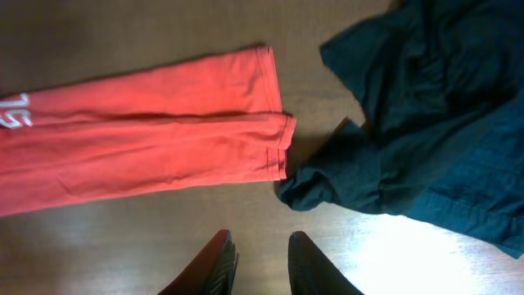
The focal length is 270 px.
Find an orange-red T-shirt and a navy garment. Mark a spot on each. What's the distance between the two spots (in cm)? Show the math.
Orange-red T-shirt: pixel (178, 126), depth ≈ 35.7 cm
Navy garment: pixel (426, 61), depth ≈ 31.8 cm
Difference across the image ≈ 31.9 cm
Depth difference = 35.7 - 31.8 = 3.9 cm
Straight-line distance = sqrt(difference across the image^2 + depth difference^2) = sqrt(31.9^2 + 3.9^2) = 32.1 cm
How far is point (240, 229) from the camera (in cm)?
39.4
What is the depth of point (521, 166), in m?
0.34
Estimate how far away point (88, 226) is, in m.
0.41
